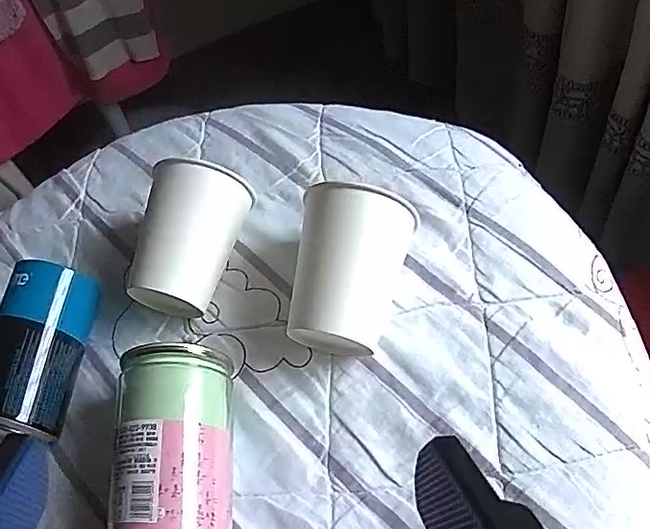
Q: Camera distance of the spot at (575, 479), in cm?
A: The depth is 30.6 centimetres.
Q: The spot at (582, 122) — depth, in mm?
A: About 847 millimetres from the camera.
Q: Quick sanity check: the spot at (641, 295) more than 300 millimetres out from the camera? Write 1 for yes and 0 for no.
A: 1
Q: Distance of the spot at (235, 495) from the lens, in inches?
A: It's roughly 12.8 inches from the lens.
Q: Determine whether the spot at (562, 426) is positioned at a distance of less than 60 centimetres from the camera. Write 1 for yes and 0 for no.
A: 1
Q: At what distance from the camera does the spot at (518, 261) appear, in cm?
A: I'd say 37.9 centimetres.
